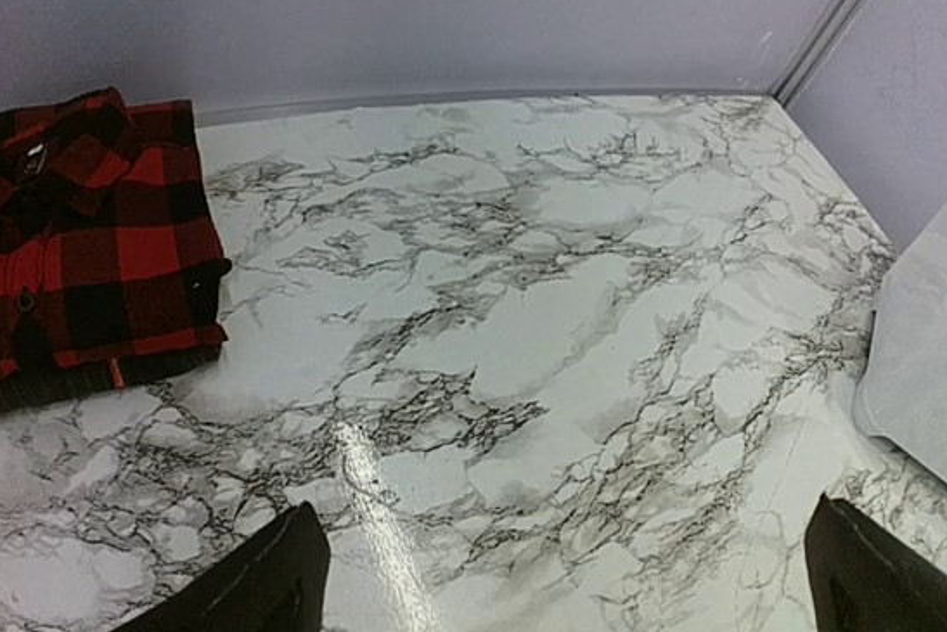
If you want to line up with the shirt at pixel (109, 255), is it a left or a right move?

Left

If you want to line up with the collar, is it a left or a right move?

Left

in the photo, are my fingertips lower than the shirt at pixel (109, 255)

Yes

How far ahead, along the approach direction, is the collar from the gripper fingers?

Approximately 9.2 inches

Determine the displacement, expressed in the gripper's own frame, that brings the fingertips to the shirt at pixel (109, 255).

Left by 10.6 inches / down by 1.4 inches / forward by 7.3 inches

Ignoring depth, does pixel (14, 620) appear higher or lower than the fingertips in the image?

Lower

